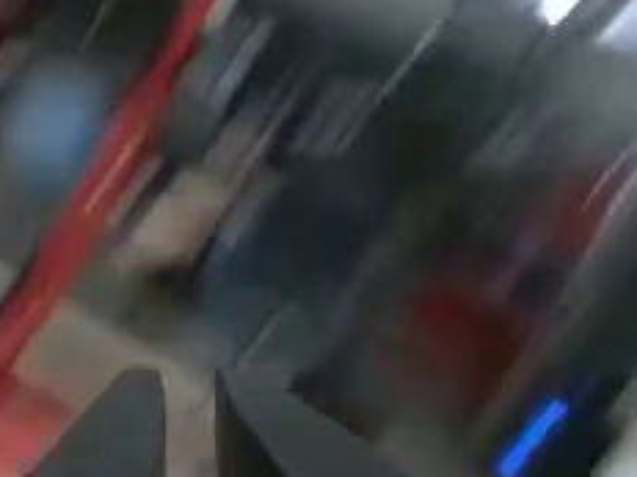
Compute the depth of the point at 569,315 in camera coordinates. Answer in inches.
166.3 inches
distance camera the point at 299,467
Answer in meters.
0.079 meters
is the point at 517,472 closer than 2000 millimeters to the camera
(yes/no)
no
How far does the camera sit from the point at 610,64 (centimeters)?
419.4 centimeters
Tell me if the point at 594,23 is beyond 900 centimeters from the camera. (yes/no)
no
